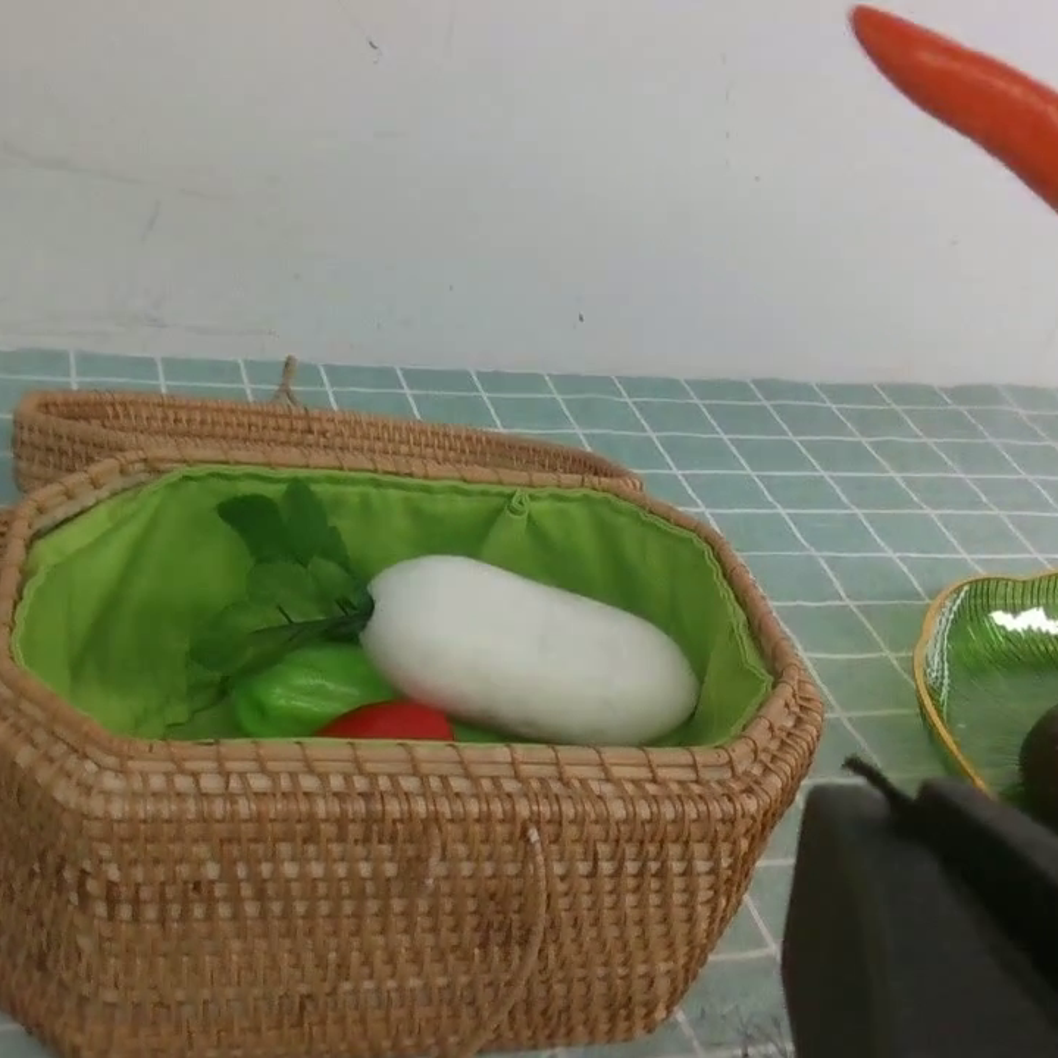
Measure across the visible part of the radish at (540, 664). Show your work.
True size ≈ 11.6 cm
Endpoints: (373, 607), (690, 715)
Size in pixels = √((690 - 373)² + (715 - 607)²) = 335 px
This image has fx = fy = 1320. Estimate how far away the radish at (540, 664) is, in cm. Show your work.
Distance = focal length × true size / size in pixels = 1320 × 11.6 / 335 = 45.7 cm
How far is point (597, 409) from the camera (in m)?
0.848
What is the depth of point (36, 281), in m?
0.748
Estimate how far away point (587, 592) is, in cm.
50.4
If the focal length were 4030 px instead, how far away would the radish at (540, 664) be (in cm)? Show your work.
Distance = focal length × true size / size in pixels = 4030 × 11.6 / 335 = 139.5 cm
